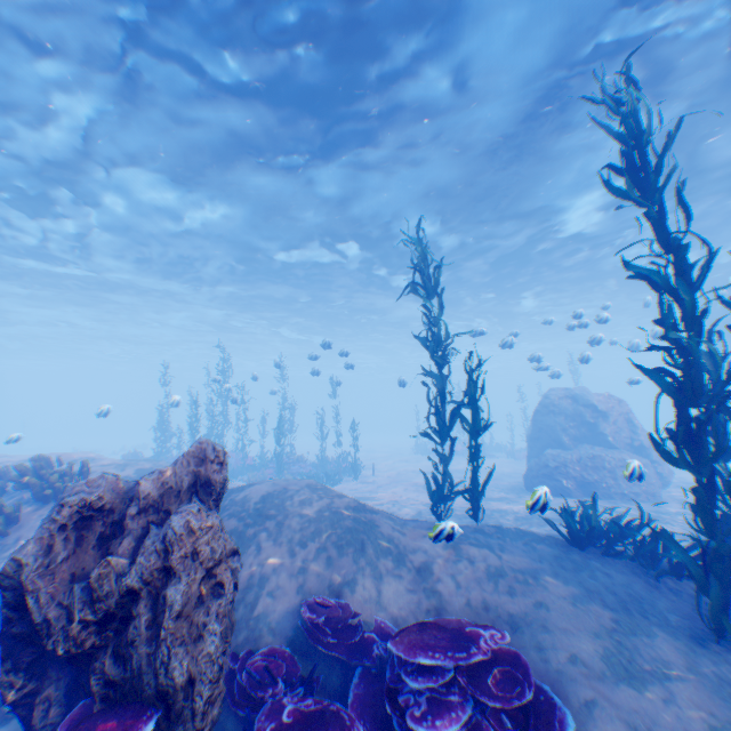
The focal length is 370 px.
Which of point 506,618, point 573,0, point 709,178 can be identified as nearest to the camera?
point 506,618

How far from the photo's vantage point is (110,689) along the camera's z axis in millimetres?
3072

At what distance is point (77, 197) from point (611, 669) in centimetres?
2160

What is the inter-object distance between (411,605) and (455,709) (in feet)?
5.65

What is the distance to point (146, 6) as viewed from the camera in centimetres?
842

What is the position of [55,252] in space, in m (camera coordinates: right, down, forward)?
(-17.58, -6.38, 20.72)

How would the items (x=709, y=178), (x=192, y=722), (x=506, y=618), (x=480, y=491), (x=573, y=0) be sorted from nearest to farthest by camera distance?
(x=192, y=722), (x=506, y=618), (x=480, y=491), (x=573, y=0), (x=709, y=178)

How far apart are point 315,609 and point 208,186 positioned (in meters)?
15.8

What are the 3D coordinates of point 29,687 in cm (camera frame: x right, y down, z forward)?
(-312, 298, 339)

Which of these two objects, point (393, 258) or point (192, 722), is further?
point (393, 258)

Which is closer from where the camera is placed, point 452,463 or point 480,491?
point 480,491

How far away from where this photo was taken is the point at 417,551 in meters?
5.79

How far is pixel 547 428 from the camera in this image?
1770 centimetres

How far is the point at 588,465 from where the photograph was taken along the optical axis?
1473 centimetres

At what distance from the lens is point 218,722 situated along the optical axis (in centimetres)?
370

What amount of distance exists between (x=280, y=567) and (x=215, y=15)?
1190 centimetres

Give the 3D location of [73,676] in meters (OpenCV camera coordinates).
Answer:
(-2.83, 3.02, 3.54)

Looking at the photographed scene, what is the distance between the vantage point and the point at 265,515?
6340 millimetres

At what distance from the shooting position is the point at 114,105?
11.1 metres

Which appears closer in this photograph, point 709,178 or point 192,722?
point 192,722

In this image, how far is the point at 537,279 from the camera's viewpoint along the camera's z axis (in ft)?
84.2

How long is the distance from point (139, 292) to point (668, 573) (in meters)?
31.9

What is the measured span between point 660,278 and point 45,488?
40.7 ft
